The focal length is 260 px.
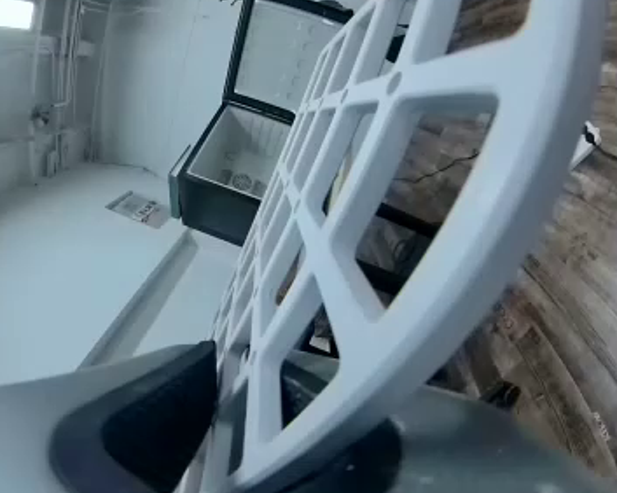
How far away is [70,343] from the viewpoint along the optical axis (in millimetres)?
887

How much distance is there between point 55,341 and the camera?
2.767 feet

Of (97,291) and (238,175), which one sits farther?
(97,291)

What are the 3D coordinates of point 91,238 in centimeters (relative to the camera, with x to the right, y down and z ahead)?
(-147.8, -2.3, 142.9)

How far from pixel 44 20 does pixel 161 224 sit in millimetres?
1999

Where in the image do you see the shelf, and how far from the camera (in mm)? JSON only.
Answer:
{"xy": [441, 130], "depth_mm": 1607}

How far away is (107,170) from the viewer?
219.7 cm

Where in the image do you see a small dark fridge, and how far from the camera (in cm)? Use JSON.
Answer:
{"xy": [240, 154], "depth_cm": 104.9}

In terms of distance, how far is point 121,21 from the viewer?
1589 mm

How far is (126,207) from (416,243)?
7.247ft

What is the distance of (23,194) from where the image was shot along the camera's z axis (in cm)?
134.2

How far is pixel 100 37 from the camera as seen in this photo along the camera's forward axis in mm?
1581

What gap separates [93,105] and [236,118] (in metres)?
2.450

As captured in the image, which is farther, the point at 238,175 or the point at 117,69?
the point at 117,69

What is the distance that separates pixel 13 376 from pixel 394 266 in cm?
211.1

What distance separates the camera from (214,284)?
1.767 metres

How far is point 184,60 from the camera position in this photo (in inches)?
76.12

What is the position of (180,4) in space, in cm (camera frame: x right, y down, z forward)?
(-101.2, -220.9, 162.7)

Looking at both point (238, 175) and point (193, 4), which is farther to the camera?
point (193, 4)
